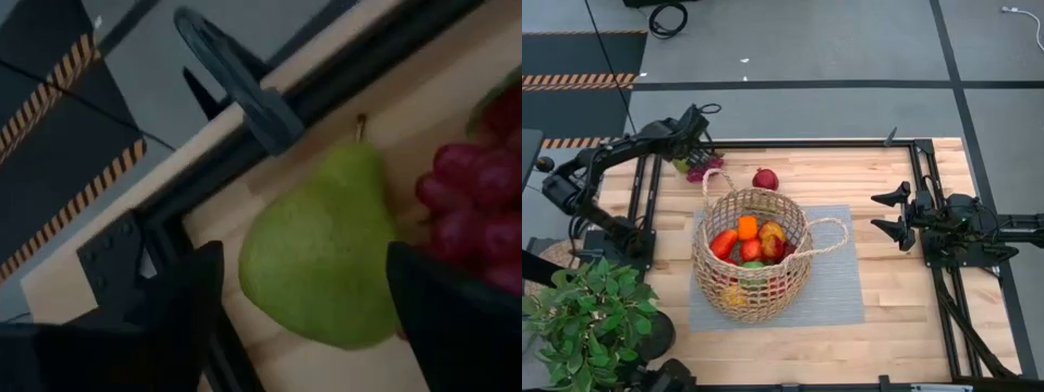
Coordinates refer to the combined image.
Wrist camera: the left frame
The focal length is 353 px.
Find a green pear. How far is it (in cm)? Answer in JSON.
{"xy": [323, 253], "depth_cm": 12.8}
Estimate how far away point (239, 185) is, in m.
0.222
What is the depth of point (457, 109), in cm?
17.2
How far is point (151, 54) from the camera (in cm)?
129.0
